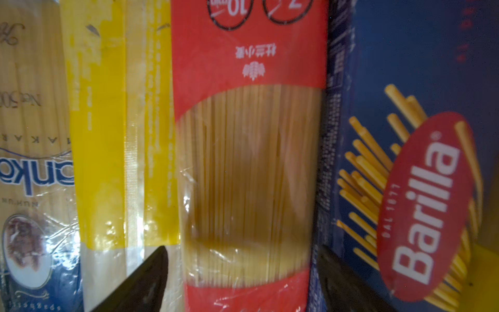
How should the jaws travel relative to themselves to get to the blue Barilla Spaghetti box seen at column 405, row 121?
right by 0.072 m / up by 0.066 m / forward by 0.010 m
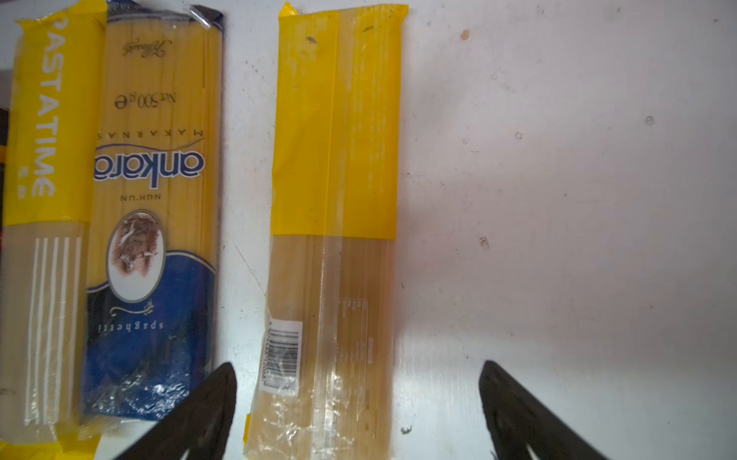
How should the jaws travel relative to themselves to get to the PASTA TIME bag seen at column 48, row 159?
left by 0.204 m / up by 0.049 m / forward by 0.116 m
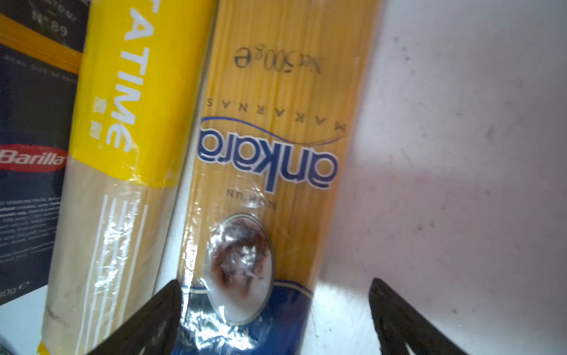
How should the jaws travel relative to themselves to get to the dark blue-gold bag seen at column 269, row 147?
left by 0.000 m / up by 0.054 m / forward by 0.036 m
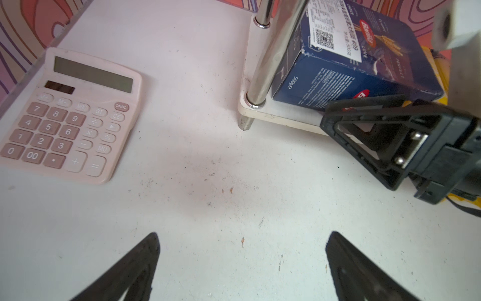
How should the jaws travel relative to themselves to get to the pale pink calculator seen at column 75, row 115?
left by 0.206 m / up by 0.027 m / forward by 0.146 m
